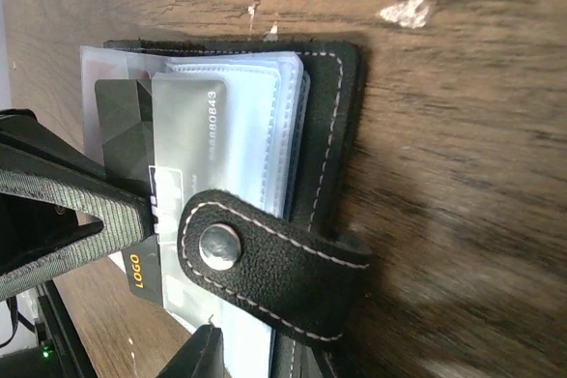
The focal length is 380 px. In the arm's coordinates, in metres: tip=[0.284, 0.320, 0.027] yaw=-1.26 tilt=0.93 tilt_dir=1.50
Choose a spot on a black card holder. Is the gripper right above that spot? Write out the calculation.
Black card holder: at (336, 66)
Going straight down, the gripper lands at: (280, 339)
Offset right in the image ~ 0.015 m
Offset up in the image ~ 0.067 m
Image right, in the arm's axes = (cos(yaw), sin(yaw)) = (cos(-1.26), sin(-1.26)) = (0.306, -0.952)
Image up, in the arm's axes = (-sin(yaw), cos(yaw)) = (0.952, 0.306)
Move = offset right * image right + offset up * image up = 0.015 * (0.306, -0.952) + 0.067 * (0.952, 0.306) = (0.068, 0.006) m
New position = tip + move = (0.284, 0.320) + (0.068, 0.006) = (0.352, 0.326) m
Distance to move = sqrt(0.068**2 + 0.006**2) = 0.068 m
Lined up (within 0.02 m)? 0.068 >= 0.02, so no
